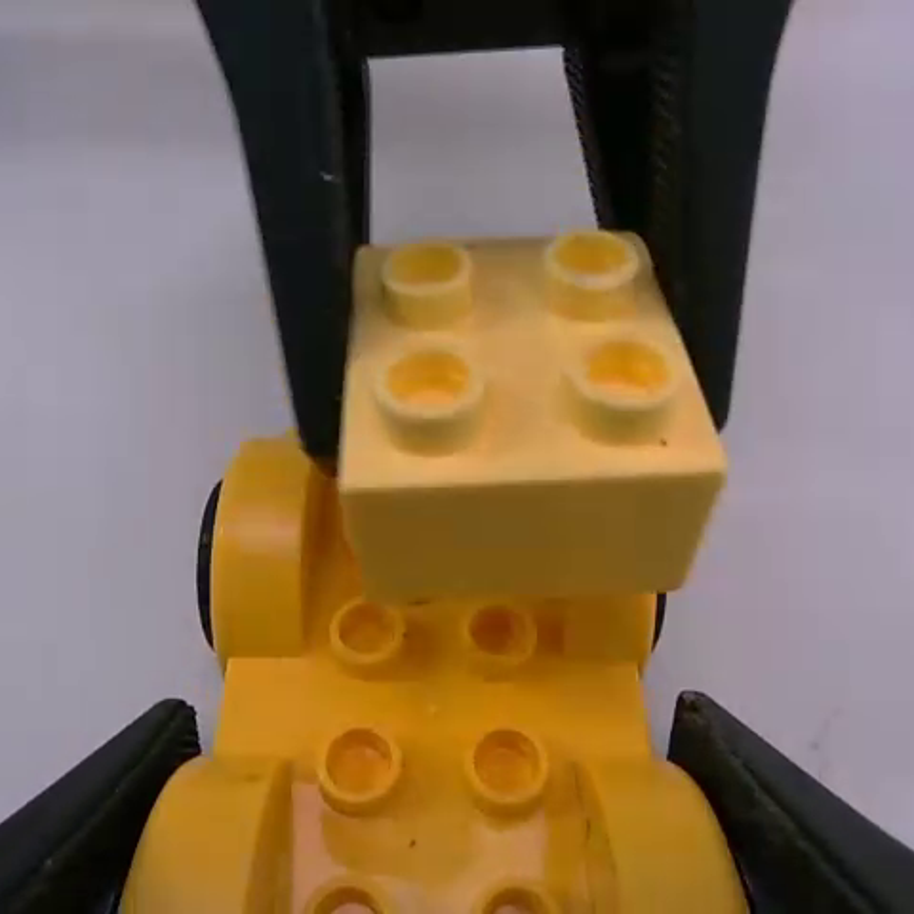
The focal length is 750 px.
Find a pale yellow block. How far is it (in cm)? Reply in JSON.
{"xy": [526, 408], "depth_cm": 6.6}
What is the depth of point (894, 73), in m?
0.272
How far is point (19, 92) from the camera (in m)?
0.250
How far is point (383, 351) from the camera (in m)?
0.070
